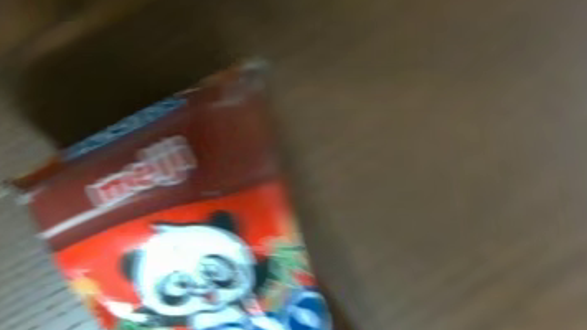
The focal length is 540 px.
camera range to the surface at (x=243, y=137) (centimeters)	12.8
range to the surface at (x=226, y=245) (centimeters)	12.7
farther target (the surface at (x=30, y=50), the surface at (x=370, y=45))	surface at (x=370, y=45)
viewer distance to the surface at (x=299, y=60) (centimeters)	17.8
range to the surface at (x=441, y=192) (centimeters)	19.8
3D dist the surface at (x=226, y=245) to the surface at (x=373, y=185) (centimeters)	7.8
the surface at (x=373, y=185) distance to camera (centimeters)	19.1
